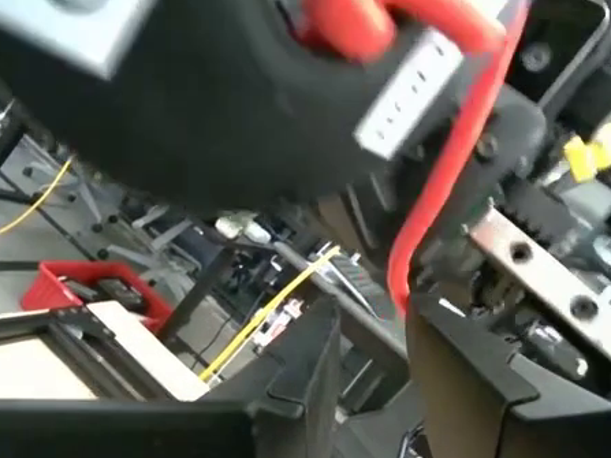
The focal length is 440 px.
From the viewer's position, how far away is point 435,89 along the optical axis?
0.061m

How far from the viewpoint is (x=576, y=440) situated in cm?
4.1

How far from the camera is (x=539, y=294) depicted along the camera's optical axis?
4.37 inches

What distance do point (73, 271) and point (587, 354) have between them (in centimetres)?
221.4

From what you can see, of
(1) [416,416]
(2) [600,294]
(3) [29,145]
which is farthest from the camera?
(3) [29,145]

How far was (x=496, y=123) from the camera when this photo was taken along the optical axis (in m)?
0.112

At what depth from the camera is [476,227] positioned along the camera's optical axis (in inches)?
4.80

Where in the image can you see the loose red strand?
(401, 290)

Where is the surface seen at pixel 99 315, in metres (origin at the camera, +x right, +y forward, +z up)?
(-0.278, 0.604, -0.117)

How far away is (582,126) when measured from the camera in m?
0.147

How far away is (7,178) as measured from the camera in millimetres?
2799

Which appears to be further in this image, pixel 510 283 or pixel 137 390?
pixel 137 390

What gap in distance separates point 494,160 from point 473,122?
0.018m

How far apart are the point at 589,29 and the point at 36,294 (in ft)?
6.839

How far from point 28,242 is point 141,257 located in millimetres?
646

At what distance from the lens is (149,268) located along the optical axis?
2784 millimetres

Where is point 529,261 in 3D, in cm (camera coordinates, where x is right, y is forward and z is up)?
(6.0, 11.5, -0.9)

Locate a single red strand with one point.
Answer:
(444,164)

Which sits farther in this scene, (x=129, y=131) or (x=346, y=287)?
(x=346, y=287)
